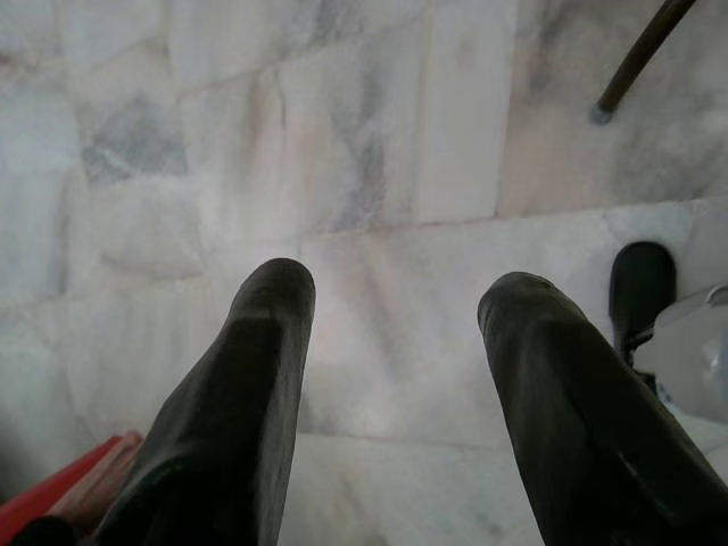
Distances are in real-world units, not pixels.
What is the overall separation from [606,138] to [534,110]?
96 mm

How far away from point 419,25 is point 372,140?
0.548 ft

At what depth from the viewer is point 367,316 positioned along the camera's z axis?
693mm

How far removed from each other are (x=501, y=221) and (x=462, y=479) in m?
0.373

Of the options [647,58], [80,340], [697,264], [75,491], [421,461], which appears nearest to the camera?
[647,58]

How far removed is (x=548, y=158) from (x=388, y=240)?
24.1 centimetres

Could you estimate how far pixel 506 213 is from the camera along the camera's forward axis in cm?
61.6

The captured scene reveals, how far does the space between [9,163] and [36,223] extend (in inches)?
5.92

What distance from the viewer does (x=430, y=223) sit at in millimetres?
650

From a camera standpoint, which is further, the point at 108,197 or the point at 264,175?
the point at 108,197

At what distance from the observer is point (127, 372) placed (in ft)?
2.915

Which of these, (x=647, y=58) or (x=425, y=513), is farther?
(x=425, y=513)

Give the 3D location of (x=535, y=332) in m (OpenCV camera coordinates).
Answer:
(0.028, 0.010, 0.076)

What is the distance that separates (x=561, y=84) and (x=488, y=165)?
132 mm

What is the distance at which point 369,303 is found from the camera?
0.691m

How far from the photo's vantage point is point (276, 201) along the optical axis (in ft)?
2.393

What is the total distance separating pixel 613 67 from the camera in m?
0.563

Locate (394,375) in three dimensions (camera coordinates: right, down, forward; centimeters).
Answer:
(4.0, 15.8, 68.5)

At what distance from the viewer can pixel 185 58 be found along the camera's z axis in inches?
30.32

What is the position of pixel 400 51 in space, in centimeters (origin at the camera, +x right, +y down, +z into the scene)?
(4.7, -30.6, 64.5)

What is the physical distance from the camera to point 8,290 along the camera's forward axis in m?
1.001

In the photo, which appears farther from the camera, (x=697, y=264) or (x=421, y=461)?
(x=421, y=461)

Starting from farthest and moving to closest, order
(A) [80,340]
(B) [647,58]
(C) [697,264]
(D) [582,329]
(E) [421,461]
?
(A) [80,340] > (E) [421,461] > (C) [697,264] > (B) [647,58] > (D) [582,329]
